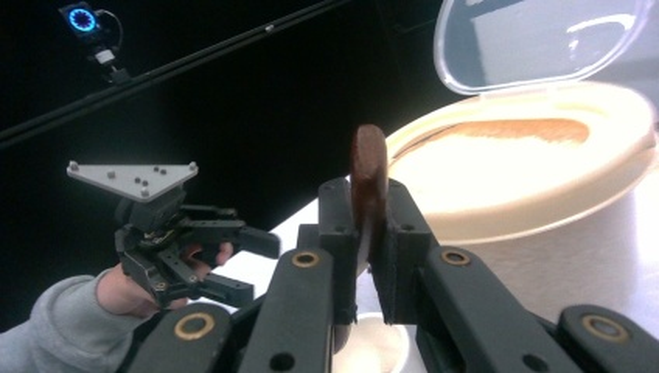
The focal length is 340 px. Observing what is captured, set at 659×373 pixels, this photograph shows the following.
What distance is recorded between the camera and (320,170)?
139.4 cm

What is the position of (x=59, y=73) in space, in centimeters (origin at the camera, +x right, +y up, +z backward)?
(-74.6, 31.1, -92.9)

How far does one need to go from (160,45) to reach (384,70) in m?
0.878

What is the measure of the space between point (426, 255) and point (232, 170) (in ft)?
3.913

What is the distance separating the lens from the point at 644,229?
305 mm

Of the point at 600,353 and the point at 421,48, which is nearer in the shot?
the point at 600,353

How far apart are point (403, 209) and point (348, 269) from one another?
2.2 centimetres

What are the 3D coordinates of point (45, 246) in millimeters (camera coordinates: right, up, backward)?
(-816, -174, -967)

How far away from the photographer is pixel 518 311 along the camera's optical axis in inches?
2.19

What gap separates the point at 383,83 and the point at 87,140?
1.108 metres

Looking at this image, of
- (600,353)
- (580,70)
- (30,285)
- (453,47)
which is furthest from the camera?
(30,285)

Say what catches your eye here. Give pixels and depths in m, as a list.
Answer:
- spoon (369, 167): 0.082 m

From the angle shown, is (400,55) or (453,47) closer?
(453,47)

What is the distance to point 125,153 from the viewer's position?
3.388ft

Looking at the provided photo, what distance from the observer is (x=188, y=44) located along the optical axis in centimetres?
107.8

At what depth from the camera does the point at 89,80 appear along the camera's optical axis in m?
0.964

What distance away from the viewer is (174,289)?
0.257 m

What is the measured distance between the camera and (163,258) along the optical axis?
0.275 metres
